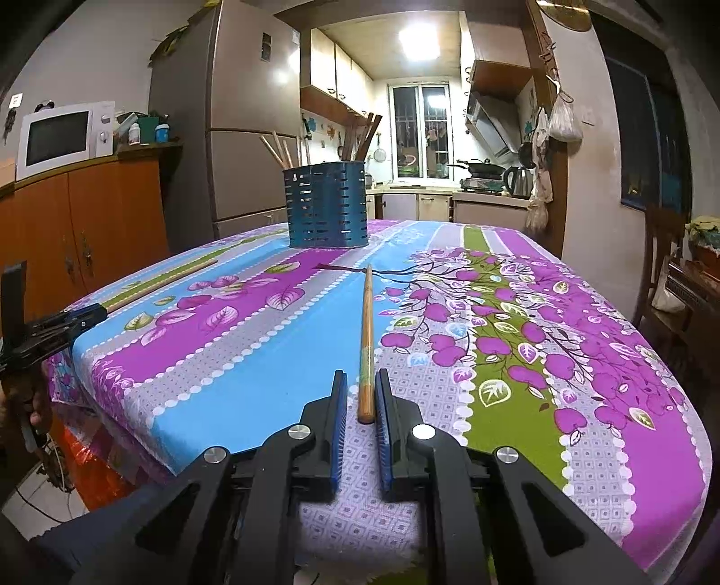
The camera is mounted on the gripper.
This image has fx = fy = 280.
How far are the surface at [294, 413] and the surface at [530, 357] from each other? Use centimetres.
13.6 cm.
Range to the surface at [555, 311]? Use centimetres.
19.2 cm.
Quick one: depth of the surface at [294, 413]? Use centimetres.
11.9 cm.
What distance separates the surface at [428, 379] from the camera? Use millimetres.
135 mm.
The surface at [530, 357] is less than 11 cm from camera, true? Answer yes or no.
No.
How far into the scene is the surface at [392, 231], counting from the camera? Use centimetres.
55.1 cm.
